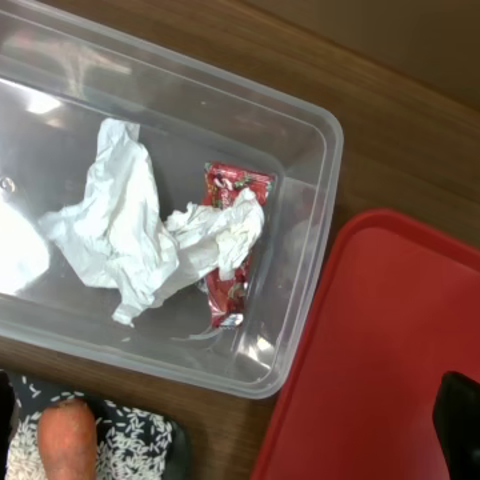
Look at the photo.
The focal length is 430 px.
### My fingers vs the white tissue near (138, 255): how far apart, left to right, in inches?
Left by 2.5 inches

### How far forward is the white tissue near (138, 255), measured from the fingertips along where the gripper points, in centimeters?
19.8 centimeters

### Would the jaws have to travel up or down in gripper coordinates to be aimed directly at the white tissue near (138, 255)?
Down

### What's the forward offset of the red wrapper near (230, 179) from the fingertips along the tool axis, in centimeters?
26.2 centimeters

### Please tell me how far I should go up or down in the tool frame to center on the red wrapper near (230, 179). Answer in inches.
Down by 1.4 inches

